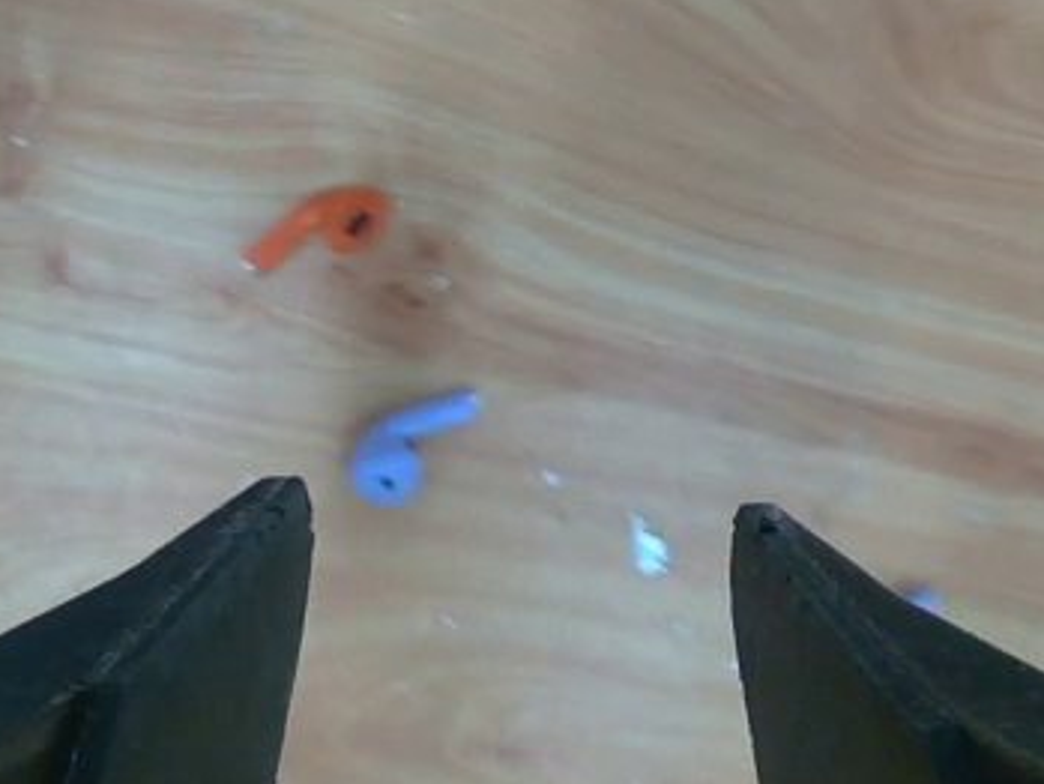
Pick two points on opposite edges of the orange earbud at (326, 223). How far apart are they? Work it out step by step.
Actual span ≈ 2.9 cm
Opposite edges: (263, 238), (394, 209)
Span in pixels = √((394 − 263)² + (238 − 209)²) = 134 px
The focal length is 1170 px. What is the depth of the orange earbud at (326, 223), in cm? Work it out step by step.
Depth = focal length × actual span / span in pixels = 1170 × 2.9 / 134 = 25.3 cm
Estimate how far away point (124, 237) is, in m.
0.248
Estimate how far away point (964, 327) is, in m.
0.275
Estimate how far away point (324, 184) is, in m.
0.252
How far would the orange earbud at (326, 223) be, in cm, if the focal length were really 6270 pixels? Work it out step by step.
Depth = focal length × actual span / span in pixels = 6270 × 2.9 / 134 = 135.7 cm
